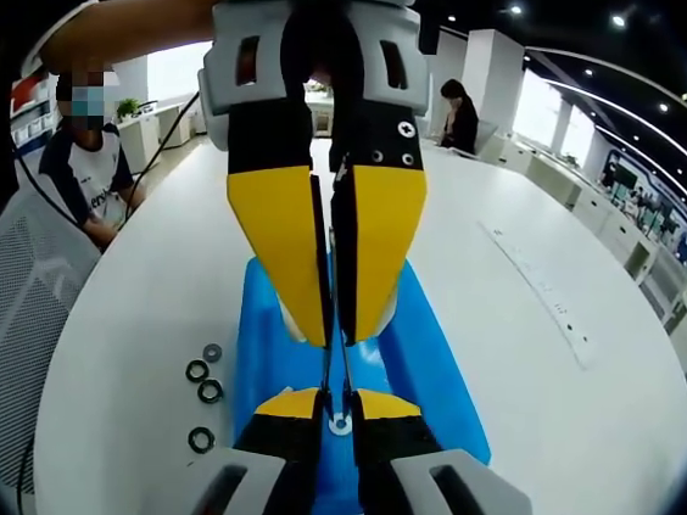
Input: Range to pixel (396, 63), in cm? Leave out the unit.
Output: 6.9
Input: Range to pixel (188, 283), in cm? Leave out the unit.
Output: 22.0
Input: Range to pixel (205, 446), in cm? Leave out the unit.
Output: 11.3
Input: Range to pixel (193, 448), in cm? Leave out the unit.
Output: 10.9
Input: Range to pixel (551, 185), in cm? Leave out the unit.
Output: 212.9
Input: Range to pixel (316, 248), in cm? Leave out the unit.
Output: 6.3
